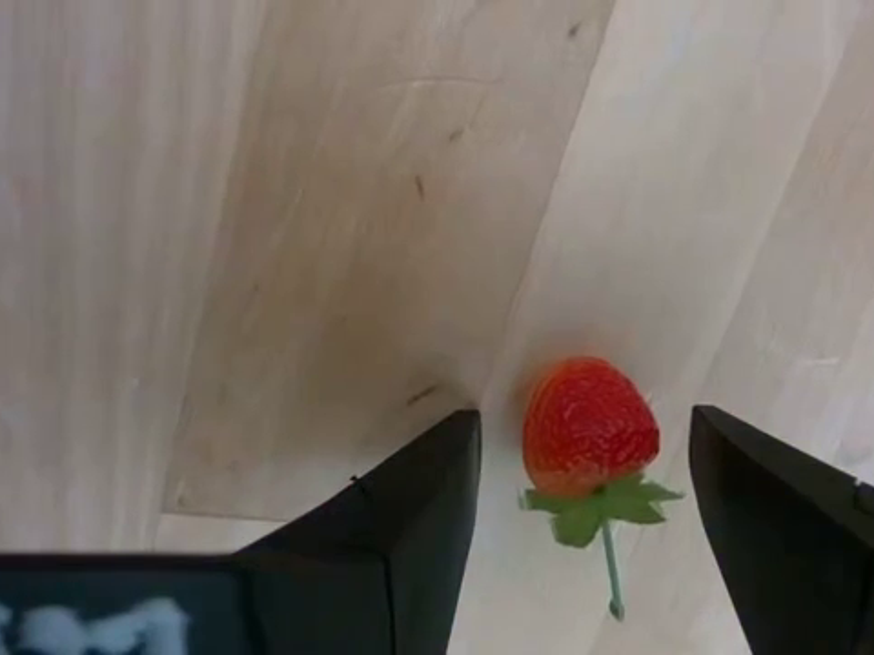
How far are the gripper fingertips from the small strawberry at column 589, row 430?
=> roughly 0.015 meters
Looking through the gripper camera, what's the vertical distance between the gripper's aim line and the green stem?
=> 0.025 meters down
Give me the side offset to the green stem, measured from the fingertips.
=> 0.006 meters to the right
